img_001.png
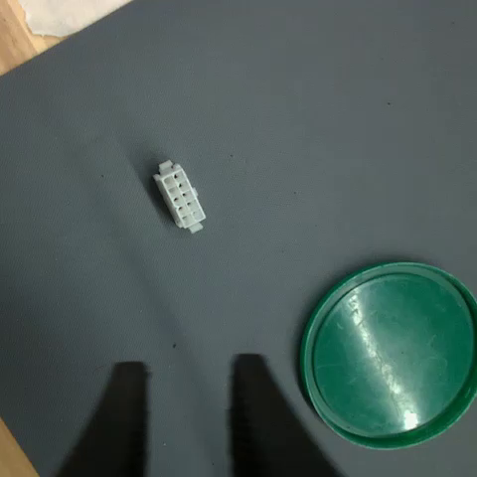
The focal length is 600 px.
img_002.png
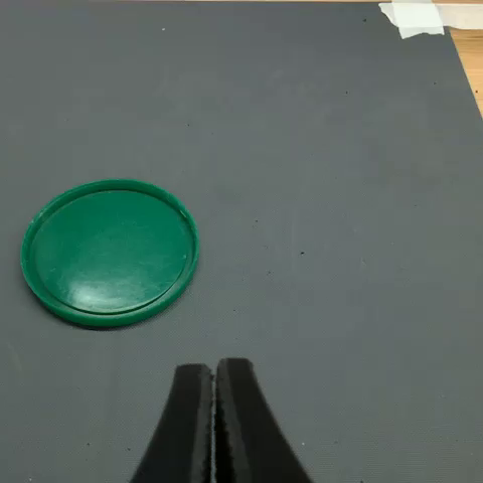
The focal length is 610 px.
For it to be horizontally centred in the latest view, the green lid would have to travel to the right.
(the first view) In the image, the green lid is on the right.
